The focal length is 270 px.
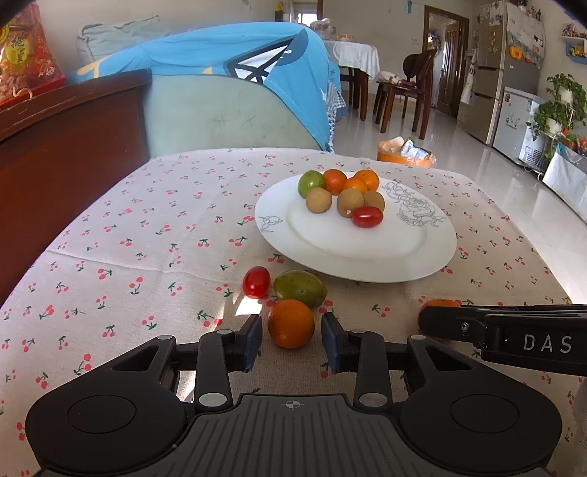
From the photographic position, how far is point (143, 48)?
1.082 feet

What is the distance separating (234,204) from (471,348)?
0.889 feet

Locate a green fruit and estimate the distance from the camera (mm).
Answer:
[300, 288], 178 mm

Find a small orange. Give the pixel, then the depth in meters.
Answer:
(291, 323), 0.154 meters

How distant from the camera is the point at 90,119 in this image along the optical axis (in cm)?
26.4

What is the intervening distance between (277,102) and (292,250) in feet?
0.95

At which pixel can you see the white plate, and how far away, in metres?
(367, 253), 0.228 metres

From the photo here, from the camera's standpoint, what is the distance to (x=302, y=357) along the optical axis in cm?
16.0

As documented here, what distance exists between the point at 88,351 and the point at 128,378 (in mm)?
132

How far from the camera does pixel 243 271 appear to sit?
219 mm

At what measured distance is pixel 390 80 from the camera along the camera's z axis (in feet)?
5.92

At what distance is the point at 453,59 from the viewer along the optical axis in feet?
10.56

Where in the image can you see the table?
(128, 257)

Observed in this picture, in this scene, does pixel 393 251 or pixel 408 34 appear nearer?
pixel 393 251

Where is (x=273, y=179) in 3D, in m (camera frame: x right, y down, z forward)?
(-0.029, -0.102, 0.364)

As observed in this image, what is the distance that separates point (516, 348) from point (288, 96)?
1.378ft

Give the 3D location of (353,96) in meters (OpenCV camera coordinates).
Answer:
(0.651, -1.737, 2.618)

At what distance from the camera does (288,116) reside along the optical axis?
1.303ft

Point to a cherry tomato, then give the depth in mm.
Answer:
[256, 282], 190 mm

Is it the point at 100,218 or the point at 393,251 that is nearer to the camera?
the point at 393,251

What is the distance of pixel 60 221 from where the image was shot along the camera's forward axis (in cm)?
24.8
